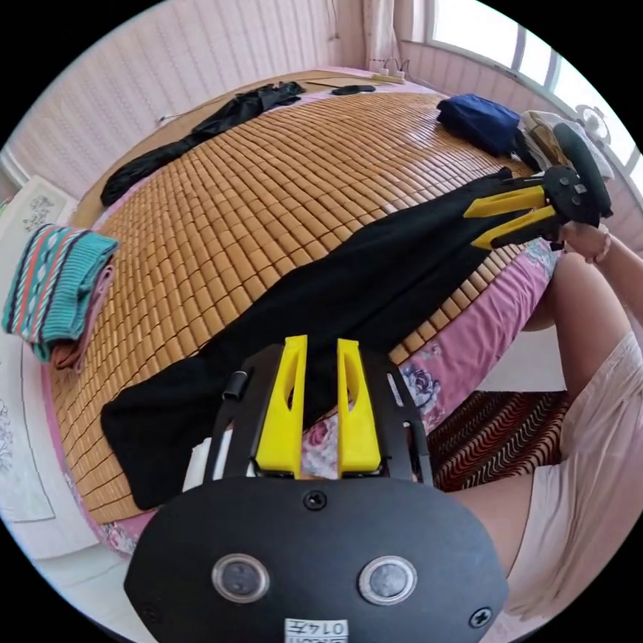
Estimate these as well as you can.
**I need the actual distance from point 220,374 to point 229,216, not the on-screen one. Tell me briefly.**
Best guess: 25.3 cm.

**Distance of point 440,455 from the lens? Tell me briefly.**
About 37.7 cm.

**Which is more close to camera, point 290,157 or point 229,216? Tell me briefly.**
Point 229,216, I think.

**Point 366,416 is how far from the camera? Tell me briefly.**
About 7.3 cm from the camera.

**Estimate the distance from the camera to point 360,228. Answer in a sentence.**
It's about 26.9 cm away.

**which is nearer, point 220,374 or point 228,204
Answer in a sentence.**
Point 220,374 is closest.

